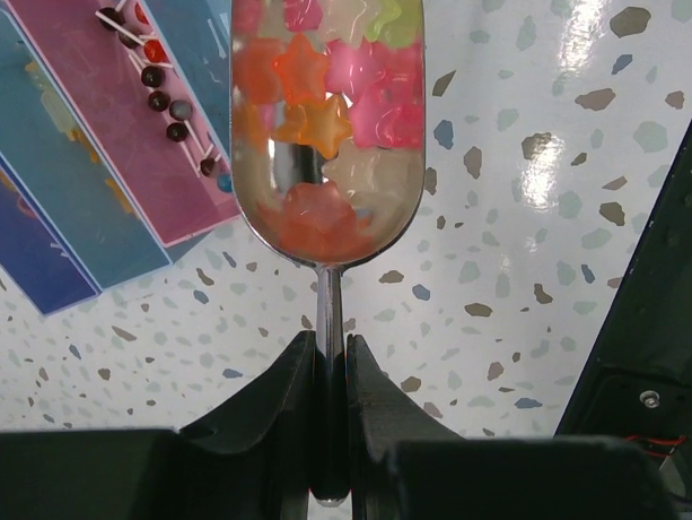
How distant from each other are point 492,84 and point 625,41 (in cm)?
7.2

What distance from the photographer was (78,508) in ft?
0.097

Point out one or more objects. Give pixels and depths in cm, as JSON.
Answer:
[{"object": "metal scoop", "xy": [326, 234], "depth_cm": 12.6}, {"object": "candies", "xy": [338, 87], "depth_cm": 12.0}]

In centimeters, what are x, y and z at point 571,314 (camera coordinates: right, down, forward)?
(16.8, 4.1, 32.1)

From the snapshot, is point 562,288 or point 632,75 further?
point 562,288

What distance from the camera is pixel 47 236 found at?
361 mm

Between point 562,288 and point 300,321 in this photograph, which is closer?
point 562,288

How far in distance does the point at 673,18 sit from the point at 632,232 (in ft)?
0.405

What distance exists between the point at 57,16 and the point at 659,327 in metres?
0.437

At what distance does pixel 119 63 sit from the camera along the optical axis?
29.3 centimetres

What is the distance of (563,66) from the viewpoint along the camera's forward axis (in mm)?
251

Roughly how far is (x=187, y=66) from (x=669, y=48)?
26.0cm

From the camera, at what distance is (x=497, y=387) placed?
367 millimetres

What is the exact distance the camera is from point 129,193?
272 millimetres

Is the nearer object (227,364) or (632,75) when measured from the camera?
(632,75)

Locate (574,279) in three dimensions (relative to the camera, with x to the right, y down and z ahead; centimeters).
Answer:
(16.2, 1.4, 30.8)

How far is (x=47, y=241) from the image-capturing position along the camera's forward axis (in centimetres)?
36.0

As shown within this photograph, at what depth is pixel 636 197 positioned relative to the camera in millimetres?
273
